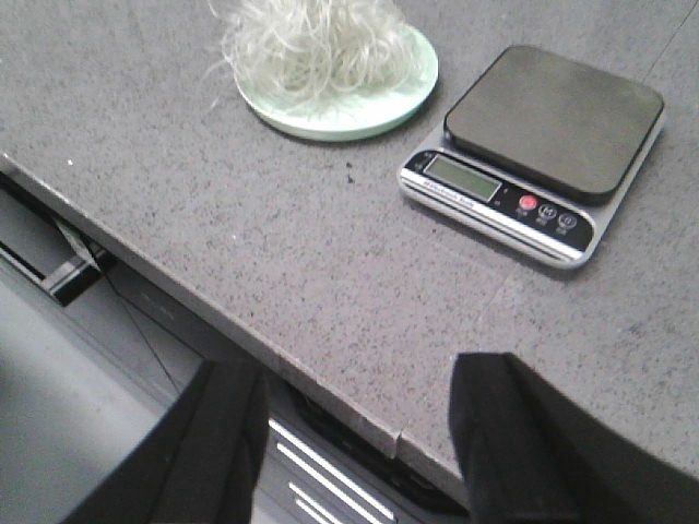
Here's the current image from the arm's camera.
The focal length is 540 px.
1. Is the point at x=32, y=24 farther from the camera than the point at x=639, y=373?
yes
2. Is the point at x=690, y=62 in excess of 10 in from the lens?
yes
3. From this vantage point, how far off is the point at x=36, y=90 in inches?
19.8 in
4. Depth comparison between the point at x=30, y=430 and the point at x=466, y=246: which is farther?
the point at x=30, y=430
5. Find the distance between the point at x=30, y=430 and the point at x=690, y=62. [inches]
51.6 in
6. In this picture, how far from the camera is the point at x=450, y=156 in inches?
16.2 in
